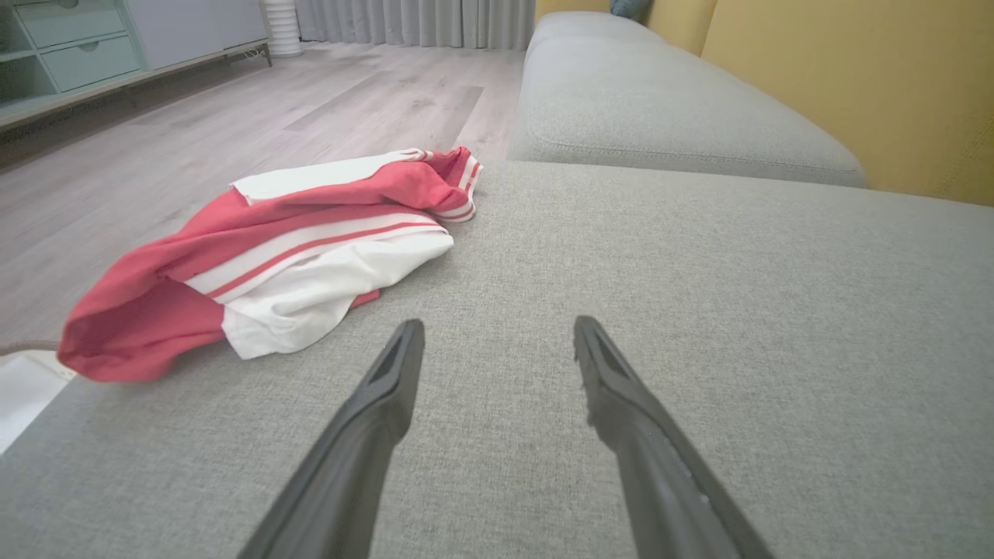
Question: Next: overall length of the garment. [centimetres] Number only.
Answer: 24.5

